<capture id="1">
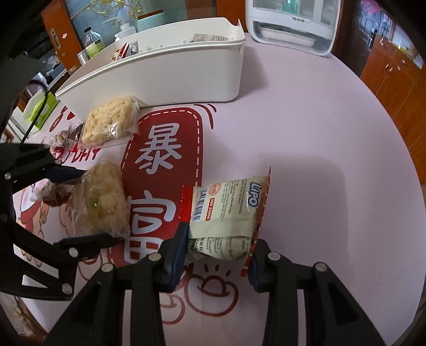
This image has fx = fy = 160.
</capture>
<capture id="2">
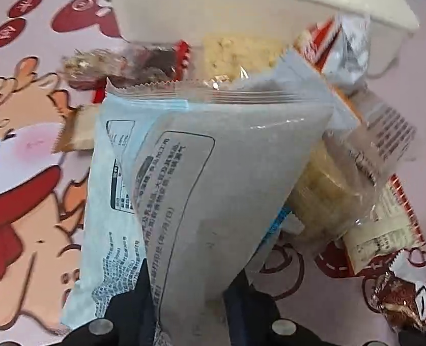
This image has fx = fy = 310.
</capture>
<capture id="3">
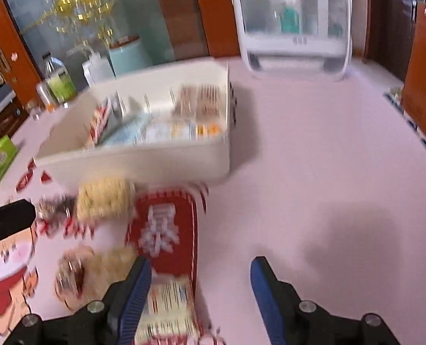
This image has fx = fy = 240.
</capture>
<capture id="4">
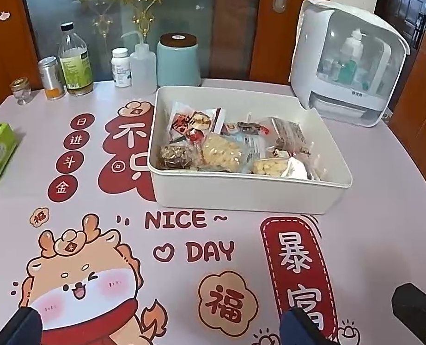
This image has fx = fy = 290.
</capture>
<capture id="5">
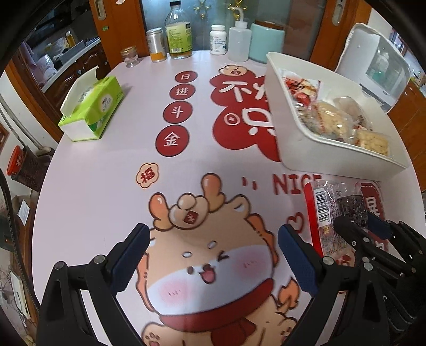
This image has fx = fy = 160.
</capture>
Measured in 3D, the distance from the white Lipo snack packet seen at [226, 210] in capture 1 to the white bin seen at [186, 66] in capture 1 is 0.151 metres.
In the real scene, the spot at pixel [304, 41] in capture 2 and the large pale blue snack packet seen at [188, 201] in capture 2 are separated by 0.171 metres, point to point.
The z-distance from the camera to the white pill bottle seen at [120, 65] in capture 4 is 0.654 metres.
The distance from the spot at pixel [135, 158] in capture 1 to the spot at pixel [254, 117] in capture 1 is 0.147 metres.
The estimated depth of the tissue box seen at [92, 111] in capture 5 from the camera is 0.214 metres.
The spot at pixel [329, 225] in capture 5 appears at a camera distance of 0.131 metres.
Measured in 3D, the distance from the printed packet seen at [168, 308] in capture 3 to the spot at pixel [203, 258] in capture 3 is 0.071 metres.
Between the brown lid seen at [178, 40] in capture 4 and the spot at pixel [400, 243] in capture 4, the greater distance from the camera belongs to the brown lid seen at [178, 40] in capture 4.
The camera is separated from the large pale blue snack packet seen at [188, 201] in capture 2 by 0.082 metres.
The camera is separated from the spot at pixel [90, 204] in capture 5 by 0.200 metres.
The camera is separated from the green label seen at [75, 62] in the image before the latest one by 0.596 metres.
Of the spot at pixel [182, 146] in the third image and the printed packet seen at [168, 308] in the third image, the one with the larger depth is the spot at pixel [182, 146] in the third image.
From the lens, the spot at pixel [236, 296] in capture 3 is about 0.215 metres away.
